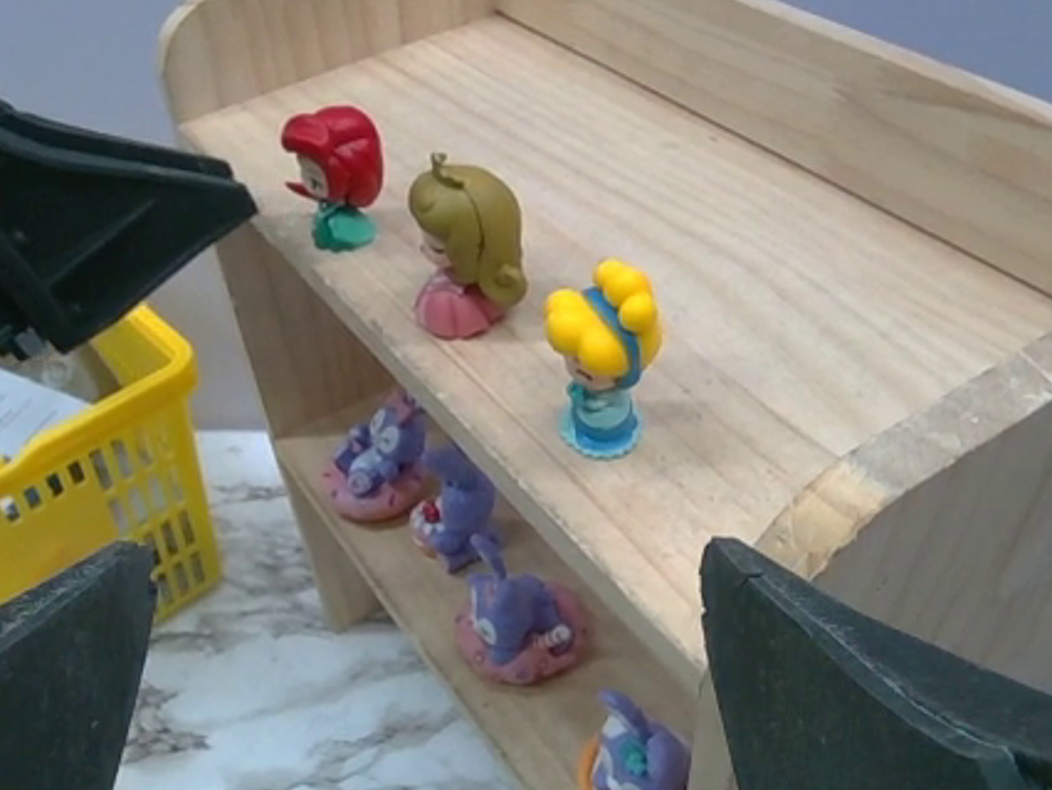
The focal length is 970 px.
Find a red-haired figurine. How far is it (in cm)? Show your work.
Position in the image: (337, 144)
Edge pixels: (325, 110), (351, 248)
Size in the image = √((351 − 325)² + (248 − 110)²) = 140 px
Actual size ≈ 5.2 cm
Distance = focal length × actual size / size in the image = 970 × 5.2 / 140 = 36.0 cm
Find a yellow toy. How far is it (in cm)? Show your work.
Position in the image: (606, 329)
Edge pixels: (564, 359), (653, 359)
Size in the image = 653 − 564 = 89 px
Actual size ≈ 2.4 cm
Distance = focal length × actual size / size in the image = 970 × 2.4 / 89 = 26.2 cm
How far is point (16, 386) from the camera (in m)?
0.708
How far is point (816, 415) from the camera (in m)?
0.284
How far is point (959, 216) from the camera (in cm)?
32.8
